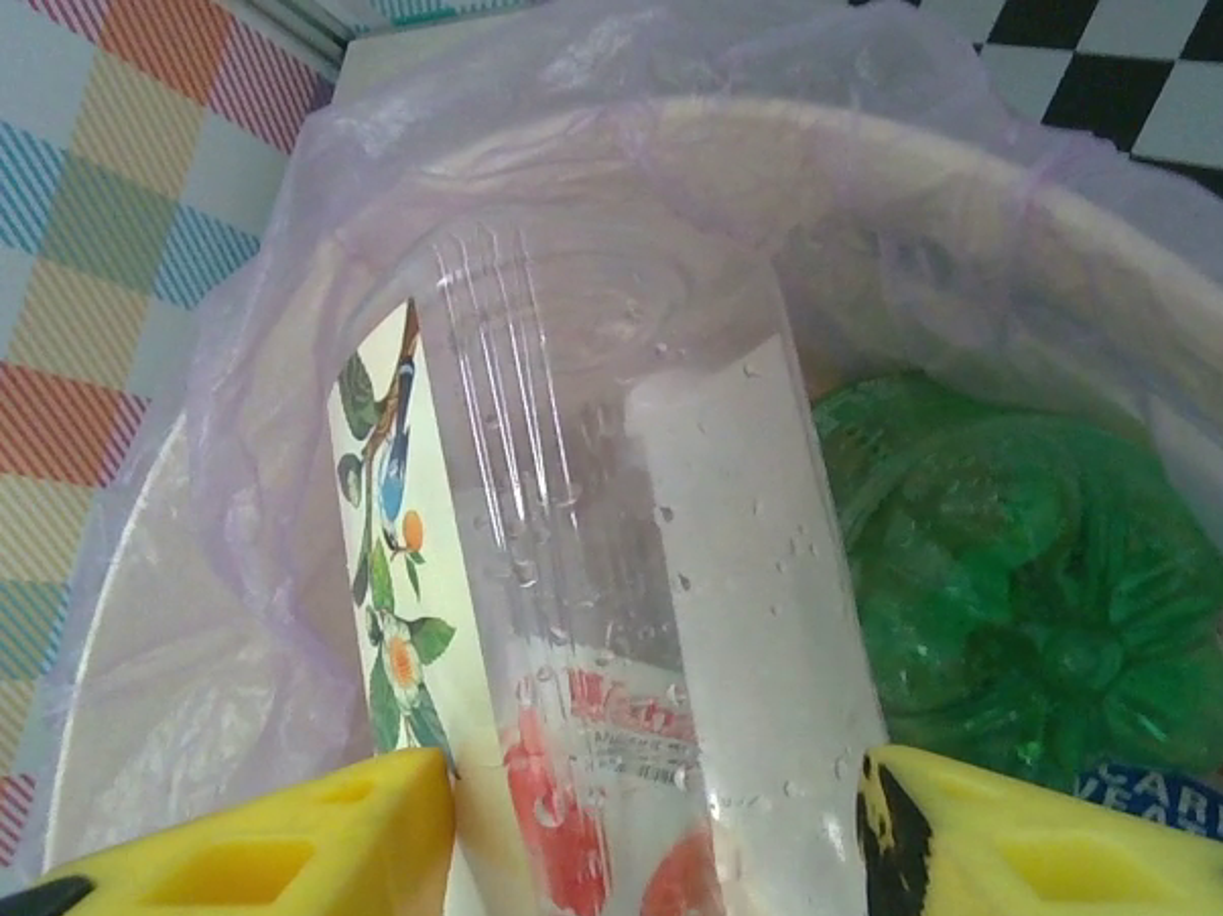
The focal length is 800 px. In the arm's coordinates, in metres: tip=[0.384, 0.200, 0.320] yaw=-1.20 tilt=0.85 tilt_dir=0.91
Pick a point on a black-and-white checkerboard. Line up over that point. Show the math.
Black-and-white checkerboard: at (1189, 82)
Going straight down, the gripper lands at: (653, 791)
Offset right in the image ≈ 0.101 m
Offset up in the image ≈ 0.243 m
Image right, in the arm's axes = (cos(yaw), sin(yaw)) = (cos(-1.20), sin(-1.20)) = (0.362, -0.932)
Image up, in the arm's axes = (-sin(yaw), cos(yaw)) = (0.932, 0.362)
Move = offset right × image right + offset up × image up = 0.101 × (0.362, -0.932) + 0.243 × (0.932, 0.362) = (0.263, -0.006) m
New position = tip + move = (0.384, 0.200) + (0.263, -0.006) = (0.647, 0.194) m
Distance to move = √(0.263² + (-0.006)²) = 0.263 m
Lined up already (within 0.02 m)? 0.263 ≥ 0.02, so no
